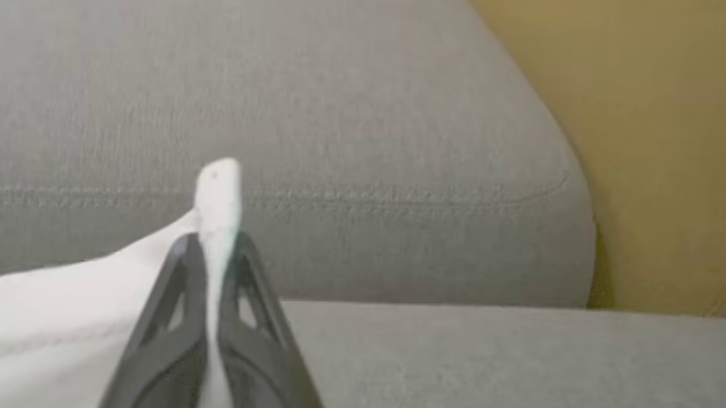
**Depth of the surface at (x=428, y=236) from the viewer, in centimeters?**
37.3 centimeters.

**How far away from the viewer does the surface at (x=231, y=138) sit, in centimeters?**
35.7 centimeters.

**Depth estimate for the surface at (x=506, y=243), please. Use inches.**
15.4 inches.

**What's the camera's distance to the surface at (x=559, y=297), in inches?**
16.6 inches.

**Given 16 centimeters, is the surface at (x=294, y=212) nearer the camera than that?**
No.

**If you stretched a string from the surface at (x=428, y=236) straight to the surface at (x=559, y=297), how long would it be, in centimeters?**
10.2 centimeters.

